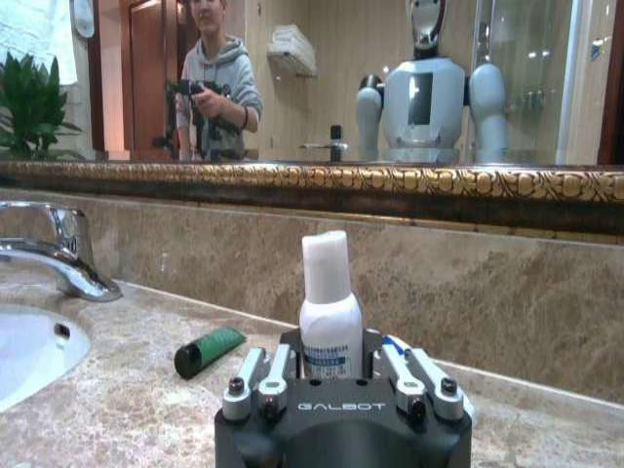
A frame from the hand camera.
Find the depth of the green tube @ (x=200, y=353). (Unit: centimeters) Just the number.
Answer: 34.7
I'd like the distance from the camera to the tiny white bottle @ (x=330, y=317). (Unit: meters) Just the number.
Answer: 0.192
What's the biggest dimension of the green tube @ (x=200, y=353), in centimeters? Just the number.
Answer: 8.1
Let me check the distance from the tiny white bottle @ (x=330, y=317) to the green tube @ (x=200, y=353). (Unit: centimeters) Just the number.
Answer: 21.3
